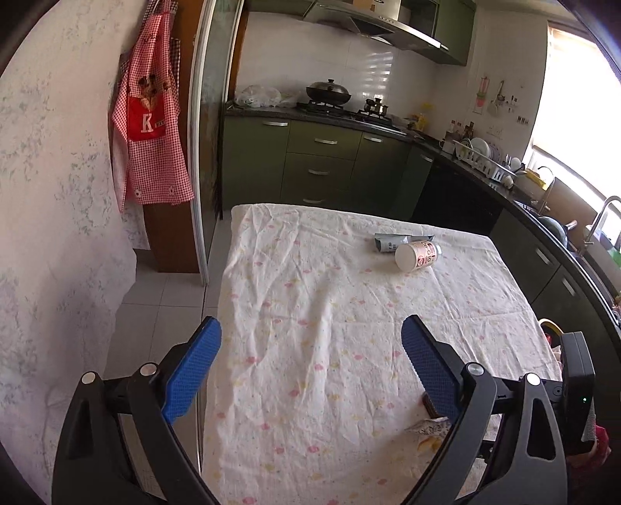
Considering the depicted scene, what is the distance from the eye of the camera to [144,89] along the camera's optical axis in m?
0.527

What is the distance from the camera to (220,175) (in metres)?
1.425

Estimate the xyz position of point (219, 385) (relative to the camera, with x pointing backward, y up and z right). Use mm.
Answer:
(-194, -125, -85)

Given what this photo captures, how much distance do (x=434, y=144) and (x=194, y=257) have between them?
181.0 cm

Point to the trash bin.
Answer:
(551,326)

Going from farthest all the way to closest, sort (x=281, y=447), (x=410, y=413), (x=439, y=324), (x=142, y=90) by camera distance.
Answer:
(x=142, y=90), (x=439, y=324), (x=410, y=413), (x=281, y=447)

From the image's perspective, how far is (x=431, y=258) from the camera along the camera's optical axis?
0.367m

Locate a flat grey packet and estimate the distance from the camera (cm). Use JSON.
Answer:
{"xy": [392, 243], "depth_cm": 40.1}

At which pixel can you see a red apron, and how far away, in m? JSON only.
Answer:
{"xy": [150, 136], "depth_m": 0.624}

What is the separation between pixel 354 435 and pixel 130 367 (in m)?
0.994

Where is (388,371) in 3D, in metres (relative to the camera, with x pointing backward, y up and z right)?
(-0.234, -0.129, 0.090)

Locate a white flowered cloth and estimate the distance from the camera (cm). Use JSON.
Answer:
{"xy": [330, 311], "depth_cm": 29.0}

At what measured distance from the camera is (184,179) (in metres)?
0.760

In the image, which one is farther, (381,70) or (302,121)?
(381,70)

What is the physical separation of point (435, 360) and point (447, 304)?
1.025 feet

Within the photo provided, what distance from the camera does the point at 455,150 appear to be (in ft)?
4.378

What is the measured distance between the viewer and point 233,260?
328 mm

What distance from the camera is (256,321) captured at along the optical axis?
0.857 feet

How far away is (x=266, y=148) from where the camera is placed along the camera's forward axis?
1349 mm

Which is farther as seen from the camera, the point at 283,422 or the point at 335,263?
the point at 335,263

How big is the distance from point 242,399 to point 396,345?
187 millimetres
